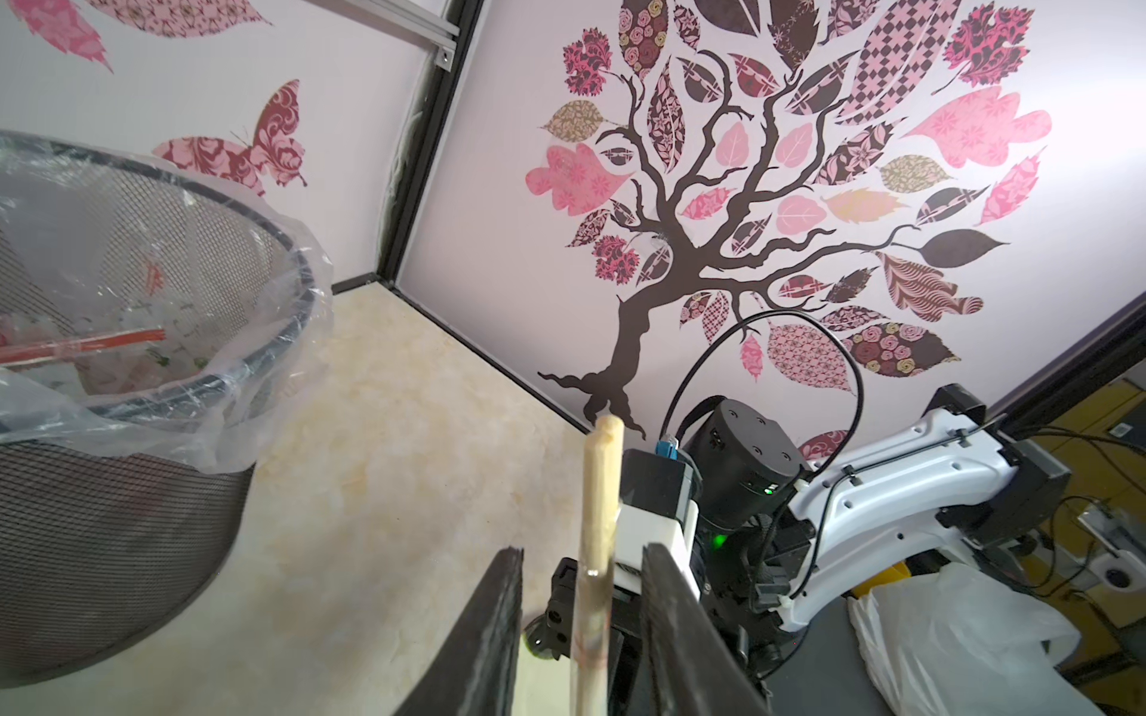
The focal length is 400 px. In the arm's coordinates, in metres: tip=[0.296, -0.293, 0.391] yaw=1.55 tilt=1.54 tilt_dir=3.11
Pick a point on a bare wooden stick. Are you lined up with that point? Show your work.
Bare wooden stick: pixel (602, 471)
Where the gripper would land if lowered vertically: (577, 569)
Gap right in the image: about -0.005 m, ignoring height (the point only appears right of the landing spot because of the viewpoint)
Gap up in the image: about 0.006 m
Image right, in the arm's axes = (cos(yaw), sin(yaw)) = (cos(1.55), sin(1.55)) = (0.021, 1.000)
Image up, in the arm's axes = (-sin(yaw), cos(yaw)) = (-1.000, 0.021)
Move = gap right * image right + gap up * image up = -0.005 * (0.021, 1.000) + 0.006 * (-1.000, 0.021) = (-0.006, -0.005) m
New position = tip + move = (0.296, -0.293) + (-0.006, -0.005) = (0.290, -0.298) m
Distance to move = sqrt((-0.006)^2 + (-0.005)^2) = 0.008 m
Lined up (within 0.02 m)? 0.008 < 0.02, so yes
